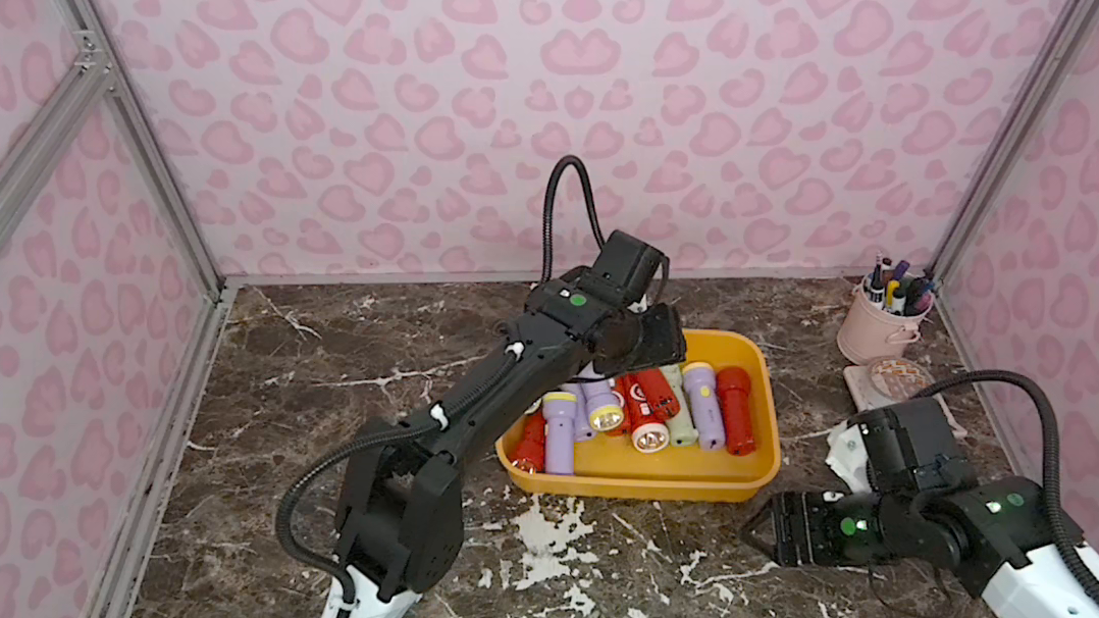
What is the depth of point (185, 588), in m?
0.908
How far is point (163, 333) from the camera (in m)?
1.151
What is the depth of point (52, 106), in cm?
86.5
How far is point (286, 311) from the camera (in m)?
1.192
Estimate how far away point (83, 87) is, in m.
0.893
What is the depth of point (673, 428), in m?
1.006
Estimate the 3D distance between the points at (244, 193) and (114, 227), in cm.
18.8
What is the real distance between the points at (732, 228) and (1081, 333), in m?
0.480
